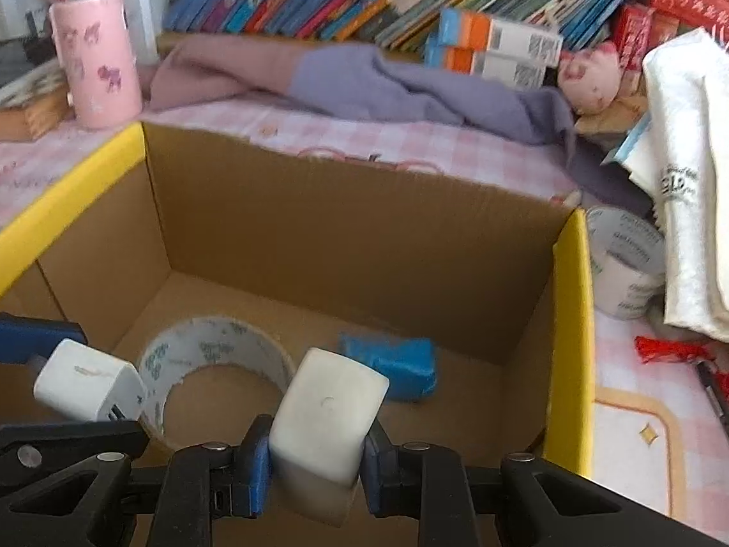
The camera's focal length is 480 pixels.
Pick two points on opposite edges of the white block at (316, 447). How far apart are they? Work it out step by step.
Real size ≈ 4.6 cm
Endpoints: (297, 510), (345, 357)
Size in the image = √((345 - 297)² + (510 - 357)²) = 160 px
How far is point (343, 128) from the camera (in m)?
0.469
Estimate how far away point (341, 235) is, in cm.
24.3
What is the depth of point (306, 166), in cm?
22.3
